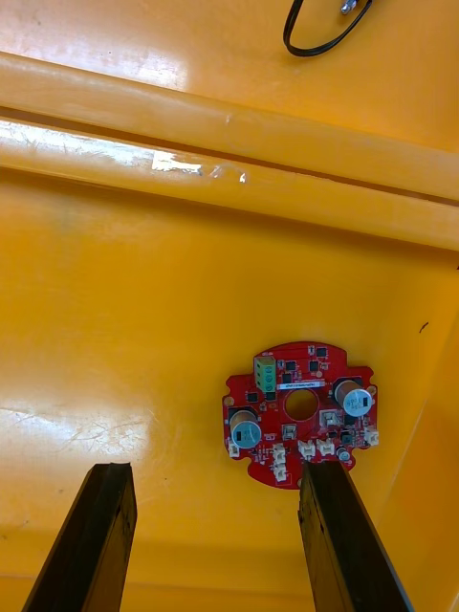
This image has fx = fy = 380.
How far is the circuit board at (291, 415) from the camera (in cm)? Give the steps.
True span ≈ 9.2 cm
Endpoints: (223, 417), (376, 413)
Apparent span = √((376 − 223)² + (417 − 413)²) = 153 px
Depth = focal length × true span ÷ apparent span = 380 × 9.2 ÷ 153 = 22.8 cm
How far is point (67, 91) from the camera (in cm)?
11.5
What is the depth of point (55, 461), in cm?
22.7
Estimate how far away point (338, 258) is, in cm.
20.1
